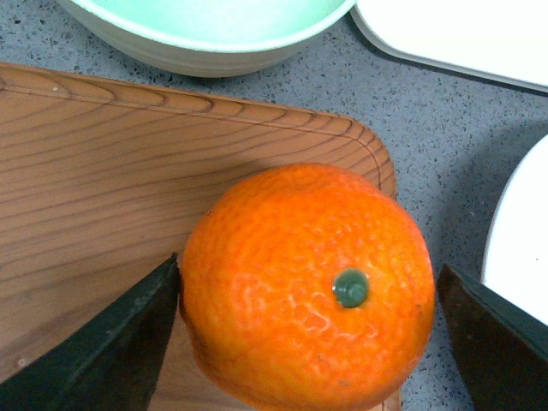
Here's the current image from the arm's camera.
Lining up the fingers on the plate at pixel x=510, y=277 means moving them 4.3 in right and 1.9 in down.
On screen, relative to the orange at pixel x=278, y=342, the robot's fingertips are higher.
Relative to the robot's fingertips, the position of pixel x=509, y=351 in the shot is lower.
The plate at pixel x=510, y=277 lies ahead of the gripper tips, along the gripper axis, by 2.0 in.
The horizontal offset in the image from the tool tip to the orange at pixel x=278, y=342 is 0.4 in left.
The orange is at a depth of 2.8 in.
